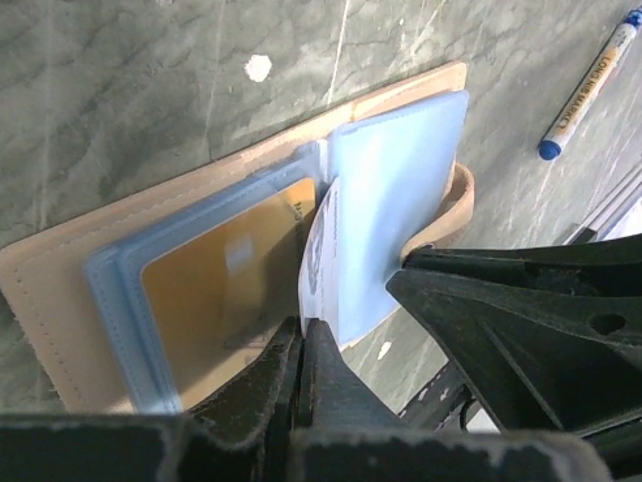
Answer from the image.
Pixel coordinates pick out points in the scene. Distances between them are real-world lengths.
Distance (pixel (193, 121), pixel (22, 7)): 3.9cm
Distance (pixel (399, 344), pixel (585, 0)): 19.0cm
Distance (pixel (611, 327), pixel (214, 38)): 12.9cm
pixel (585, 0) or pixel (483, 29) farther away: Pixel (585, 0)
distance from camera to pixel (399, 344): 25.5cm
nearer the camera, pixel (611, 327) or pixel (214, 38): Pixel (214, 38)
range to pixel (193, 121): 11.7cm
